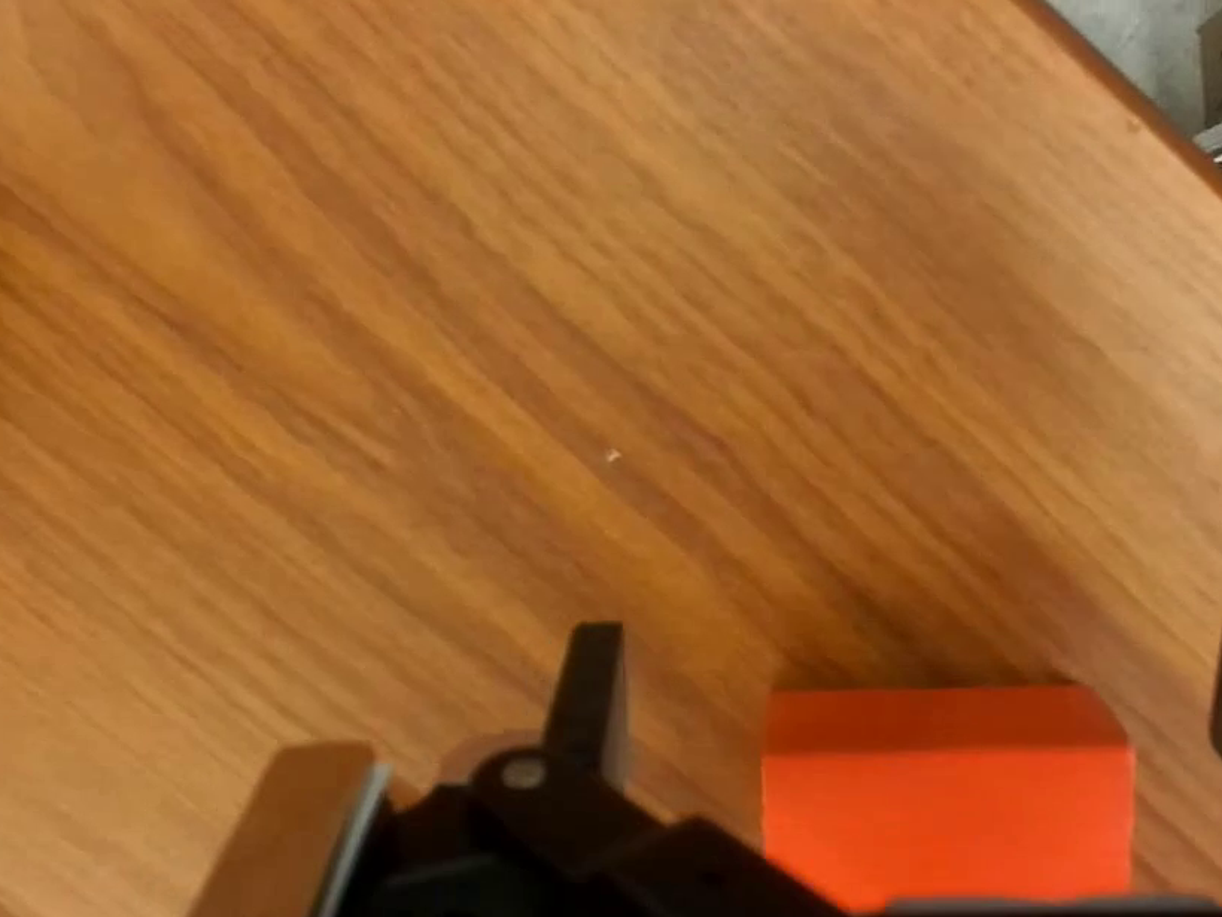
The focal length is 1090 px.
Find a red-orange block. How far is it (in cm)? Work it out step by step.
Pixel: (944, 792)
Opposite edges: (764, 803), (1133, 795)
Size in the image = sqrt((1133 - 764)^2 + (803 - 795)^2) = 369 px
Real size: about 6.1 cm
Distance = focal length * real size / size in the image = 1090 * 6.1 / 369 = 18.0 cm
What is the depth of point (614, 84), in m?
0.190
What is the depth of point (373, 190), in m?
0.195
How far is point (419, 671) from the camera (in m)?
0.212
